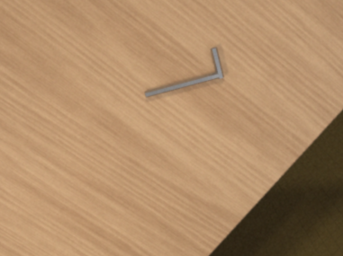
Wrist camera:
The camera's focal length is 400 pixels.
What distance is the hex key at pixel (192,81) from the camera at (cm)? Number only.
37.8
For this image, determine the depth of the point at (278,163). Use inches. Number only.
16.2
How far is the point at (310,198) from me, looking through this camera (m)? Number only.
0.979
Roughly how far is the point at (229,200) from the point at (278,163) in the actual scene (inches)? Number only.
2.5
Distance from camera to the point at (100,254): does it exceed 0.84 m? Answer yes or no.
no
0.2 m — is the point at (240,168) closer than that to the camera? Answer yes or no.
no
